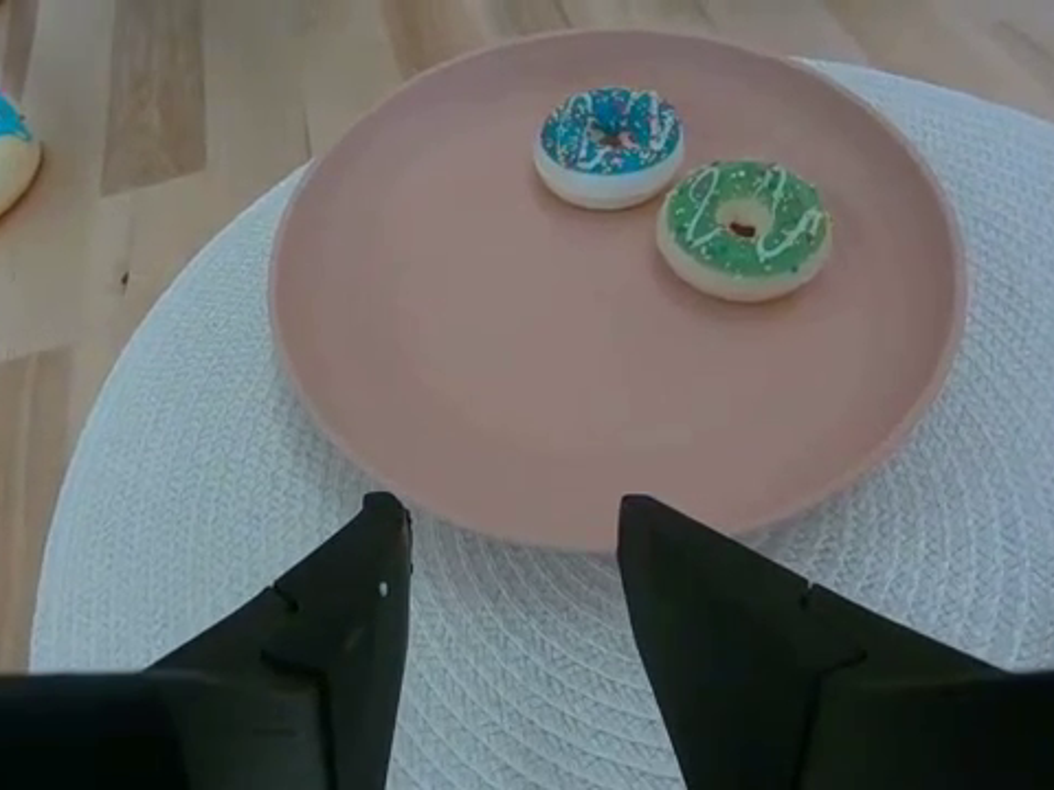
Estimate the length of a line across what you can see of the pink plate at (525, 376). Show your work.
Physical size ≈ 18.6 cm
Edges: (277, 333), (958, 241)
Size in pixels = sqrt((958 - 277)^2 + (333 - 241)^2) = 687 px
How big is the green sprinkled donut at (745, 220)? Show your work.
Physical size ≈ 4.9 cm
Edges: (657, 230), (831, 230)
Size in pixels = 831 - 657 = 174 px
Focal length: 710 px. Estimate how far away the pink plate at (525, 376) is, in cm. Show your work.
Depth = focal length * physical size / size in pixels = 710 * 18.6 / 687 = 19.2 cm
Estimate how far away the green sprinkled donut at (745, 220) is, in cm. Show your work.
Depth = focal length * physical size / size in pixels = 710 * 4.9 / 174 = 20.0 cm
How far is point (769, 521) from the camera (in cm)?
15.9
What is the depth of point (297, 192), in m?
0.23
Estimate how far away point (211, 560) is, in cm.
20.1
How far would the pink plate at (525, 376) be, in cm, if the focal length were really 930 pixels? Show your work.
Depth = focal length * physical size / size in pixels = 930 * 18.6 / 687 = 25.2 cm
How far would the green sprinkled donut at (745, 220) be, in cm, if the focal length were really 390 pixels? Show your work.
Depth = focal length * physical size / size in pixels = 390 * 4.9 / 174 = 11.0 cm
